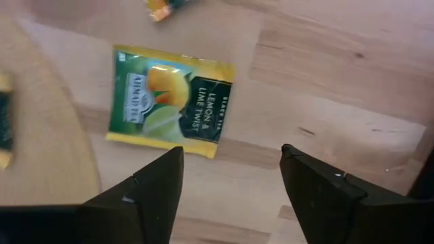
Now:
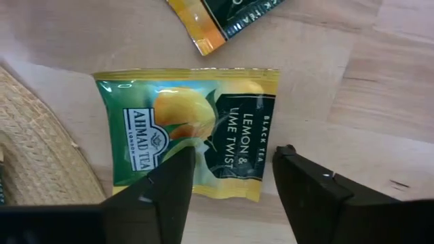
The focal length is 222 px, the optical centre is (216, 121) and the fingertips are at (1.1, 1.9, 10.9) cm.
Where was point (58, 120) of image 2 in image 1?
[53, 64]
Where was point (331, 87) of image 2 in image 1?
[250, 51]
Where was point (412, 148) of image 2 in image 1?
[313, 102]
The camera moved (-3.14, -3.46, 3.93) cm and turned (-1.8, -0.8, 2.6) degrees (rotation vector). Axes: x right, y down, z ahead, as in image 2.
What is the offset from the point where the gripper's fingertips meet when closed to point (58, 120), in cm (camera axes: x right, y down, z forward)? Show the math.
Match in image 1: (53, 64)
Lens distortion: small
With the camera's turn undone = (53, 64) rotated by (1.8, 0.8, -2.6) degrees = (54, 65)
Parallax in y = 65 - 120 = -55 px
Pixels from centre = 65 - 121 = -56 px
Depth = (focal length * move down - pixels from centre * move ahead) / parallax = (222 * (-3.46) - (-56) * 3.93) / (-55) = (-768.12 - (-220.08)) / (-55) = -548.04 / (-55) = 10.0 cm
Right of the camera = (x - centre x) * depth / focal length = (58 - 216) * 10.0 / 222 = -7.1 cm
Down from the camera = (y - centre y) * depth / focal length = (120 - 121) * 10.0 / 222 = 0.0 cm
From the fingertips = (right, down, depth) - fingertips = (-7.1, 0.0, 10.0) - (1.1, 1.9, 10.9) = (-8.2, -1.9, -0.9) cm
Between the fingers? no
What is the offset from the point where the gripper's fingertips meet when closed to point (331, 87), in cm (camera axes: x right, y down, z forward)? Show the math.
Match in image 1: (250, 51)
Lens distortion: small
With the camera's turn undone = (250, 51) rotated by (1.8, 0.8, -2.6) degrees = (250, 42)
Parallax in x = 250 - 331 = -81 px
Pixels from centre = 250 - 216 = 34 px
Depth = (focal length * move right - pixels from centre * move ahead) / parallax = (222 * (-3.14) - 34 * 3.93) / (-81) = (-697.08 - 133.62) / (-81) = -830.7 / (-81) = 10.3 cm
Right of the camera = (x - centre x) * depth / focal length = (331 - 216) * 10.3 / 222 = 5.3 cm
Down from the camera = (y - centre y) * depth / focal length = (87 - 121) * 10.3 / 222 = -1.6 cm
From the fingertips = (right, down, depth) - fingertips = (5.3, -1.6, 10.3) - (1.1, 1.9, 10.9) = (4.2, -3.5, -0.6) cm
Between the fingers? no
